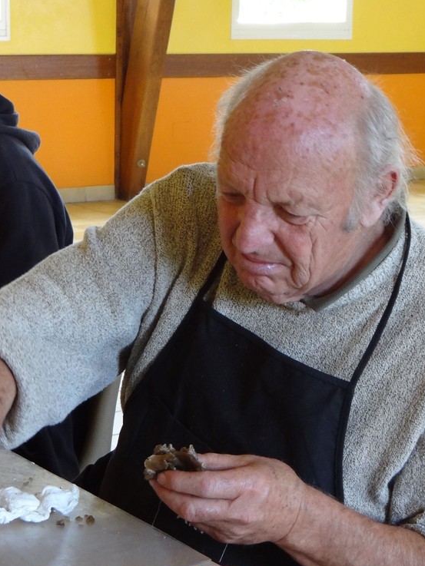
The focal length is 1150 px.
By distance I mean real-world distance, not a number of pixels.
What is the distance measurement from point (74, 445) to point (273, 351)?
2.70 feet

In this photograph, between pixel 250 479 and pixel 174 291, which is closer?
pixel 250 479

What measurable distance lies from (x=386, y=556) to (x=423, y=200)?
8360mm

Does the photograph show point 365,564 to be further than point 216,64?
No

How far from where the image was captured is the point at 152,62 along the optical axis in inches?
331

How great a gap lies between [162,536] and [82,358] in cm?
40

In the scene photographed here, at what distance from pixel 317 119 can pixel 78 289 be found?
1.58 feet

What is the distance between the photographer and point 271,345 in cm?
166

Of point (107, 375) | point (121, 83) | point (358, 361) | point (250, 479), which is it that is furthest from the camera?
point (121, 83)

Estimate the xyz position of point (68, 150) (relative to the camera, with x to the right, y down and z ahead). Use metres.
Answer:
(-1.09, -1.00, 8.72)

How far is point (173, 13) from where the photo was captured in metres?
8.62

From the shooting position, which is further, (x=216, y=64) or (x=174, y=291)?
(x=216, y=64)

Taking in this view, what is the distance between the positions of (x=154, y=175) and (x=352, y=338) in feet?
24.9

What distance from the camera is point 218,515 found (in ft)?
4.32

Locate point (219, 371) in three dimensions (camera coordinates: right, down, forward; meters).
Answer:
(0.01, 0.13, 1.68)

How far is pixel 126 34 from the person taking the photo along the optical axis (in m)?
8.62

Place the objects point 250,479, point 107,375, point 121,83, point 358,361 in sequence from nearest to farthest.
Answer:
point 250,479 < point 358,361 < point 107,375 < point 121,83

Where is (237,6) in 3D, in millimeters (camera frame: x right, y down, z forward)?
(196, -2203, 9171)

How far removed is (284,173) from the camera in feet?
4.92

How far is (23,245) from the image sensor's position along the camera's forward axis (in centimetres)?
236

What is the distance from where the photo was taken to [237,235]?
1543 mm

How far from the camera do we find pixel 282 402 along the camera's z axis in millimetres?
1600

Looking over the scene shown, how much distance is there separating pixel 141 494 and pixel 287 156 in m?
0.57
